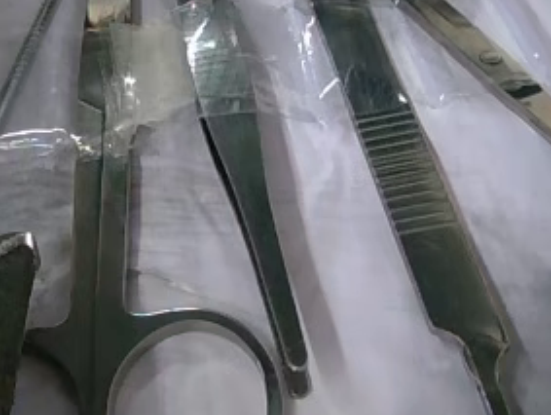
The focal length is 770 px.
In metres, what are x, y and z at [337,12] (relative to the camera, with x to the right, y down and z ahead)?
(0.011, -0.034, 0.134)

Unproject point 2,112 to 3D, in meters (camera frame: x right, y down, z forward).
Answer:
(-0.043, -0.015, 0.118)

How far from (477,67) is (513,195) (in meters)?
0.027

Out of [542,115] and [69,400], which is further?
[542,115]

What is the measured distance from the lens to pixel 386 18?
134mm

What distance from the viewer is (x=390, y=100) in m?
0.122

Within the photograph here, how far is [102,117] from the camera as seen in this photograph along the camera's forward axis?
0.118 metres

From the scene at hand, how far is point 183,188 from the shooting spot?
0.110 metres

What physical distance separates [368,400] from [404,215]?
0.029 m

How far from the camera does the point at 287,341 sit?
0.308 feet

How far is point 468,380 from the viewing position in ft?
0.299

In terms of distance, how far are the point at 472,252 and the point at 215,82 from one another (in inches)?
1.89

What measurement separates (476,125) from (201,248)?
47mm

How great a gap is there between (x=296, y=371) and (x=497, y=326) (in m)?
0.026

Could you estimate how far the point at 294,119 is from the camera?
0.118 metres

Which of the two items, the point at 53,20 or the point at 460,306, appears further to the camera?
the point at 53,20

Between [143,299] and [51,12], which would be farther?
[51,12]

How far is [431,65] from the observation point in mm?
127

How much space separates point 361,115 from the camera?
0.119 m

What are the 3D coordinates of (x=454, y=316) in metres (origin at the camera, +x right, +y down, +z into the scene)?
(0.022, 0.014, 0.097)

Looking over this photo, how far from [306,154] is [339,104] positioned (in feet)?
0.040
